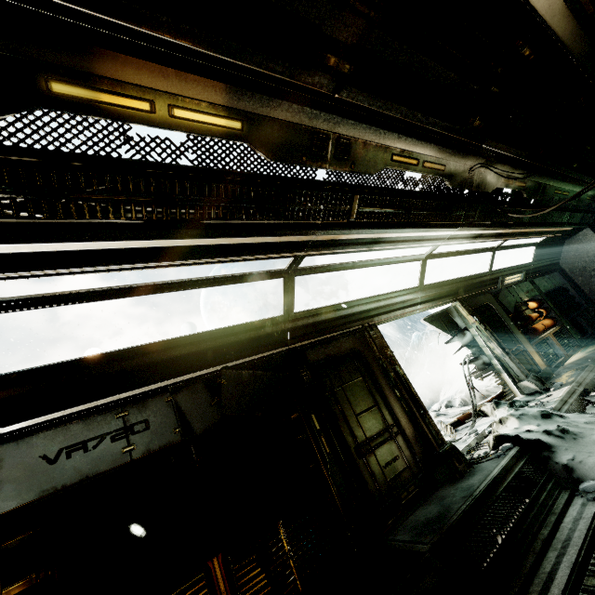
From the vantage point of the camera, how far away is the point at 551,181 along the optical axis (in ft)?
25.2

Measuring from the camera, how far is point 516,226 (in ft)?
24.5

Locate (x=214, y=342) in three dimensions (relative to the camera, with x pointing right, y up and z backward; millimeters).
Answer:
(-1099, -596, -3930)

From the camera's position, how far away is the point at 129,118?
88.0 inches

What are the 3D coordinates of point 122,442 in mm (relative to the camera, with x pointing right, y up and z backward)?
(-1886, -1566, -3201)

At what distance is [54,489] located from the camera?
279 centimetres

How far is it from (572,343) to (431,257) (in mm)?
7422

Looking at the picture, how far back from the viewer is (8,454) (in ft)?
9.14

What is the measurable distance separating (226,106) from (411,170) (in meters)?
2.88

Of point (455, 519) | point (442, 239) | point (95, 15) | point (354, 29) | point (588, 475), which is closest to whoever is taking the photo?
point (95, 15)

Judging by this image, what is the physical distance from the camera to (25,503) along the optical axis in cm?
267

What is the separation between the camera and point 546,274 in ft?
39.5

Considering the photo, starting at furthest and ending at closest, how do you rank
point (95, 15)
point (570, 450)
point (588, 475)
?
1. point (570, 450)
2. point (588, 475)
3. point (95, 15)

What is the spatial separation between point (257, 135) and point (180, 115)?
71 cm

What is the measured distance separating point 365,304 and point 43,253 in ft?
15.4

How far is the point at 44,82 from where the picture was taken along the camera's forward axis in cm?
192

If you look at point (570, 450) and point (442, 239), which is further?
point (442, 239)

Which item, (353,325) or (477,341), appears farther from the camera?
(477,341)

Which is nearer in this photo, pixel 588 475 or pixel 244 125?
pixel 244 125

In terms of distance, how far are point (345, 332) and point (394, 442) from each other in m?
1.94

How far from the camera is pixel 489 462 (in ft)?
14.8

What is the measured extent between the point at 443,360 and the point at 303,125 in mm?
21576

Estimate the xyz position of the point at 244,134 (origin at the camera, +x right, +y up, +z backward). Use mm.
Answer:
(-497, 1518, -2768)
